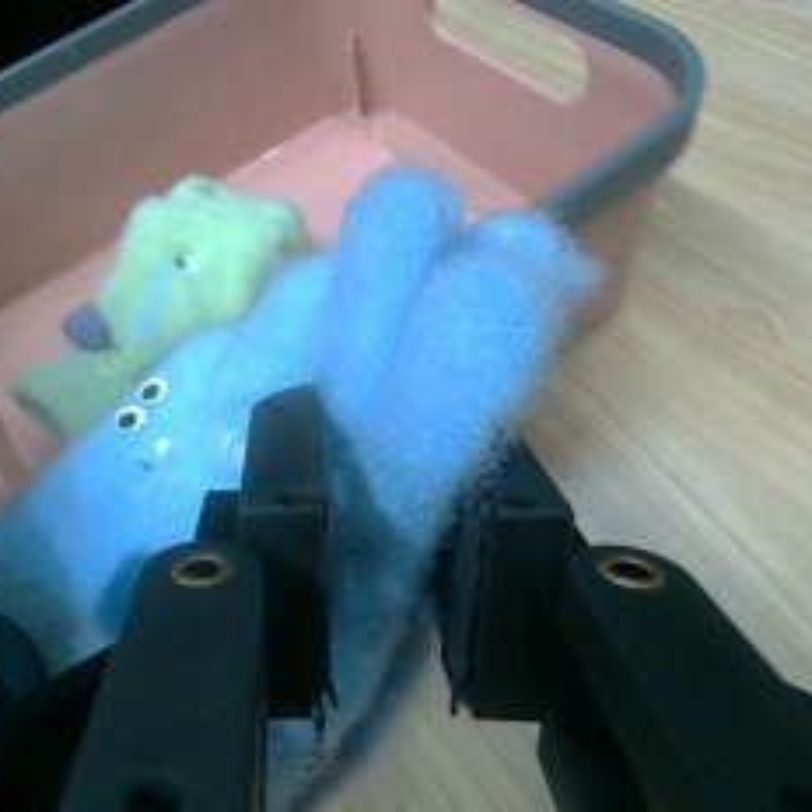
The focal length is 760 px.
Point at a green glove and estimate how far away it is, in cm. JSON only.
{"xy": [169, 299], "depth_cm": 26.2}
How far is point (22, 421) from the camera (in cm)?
30.0
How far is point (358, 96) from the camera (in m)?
0.353
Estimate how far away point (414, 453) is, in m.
0.082
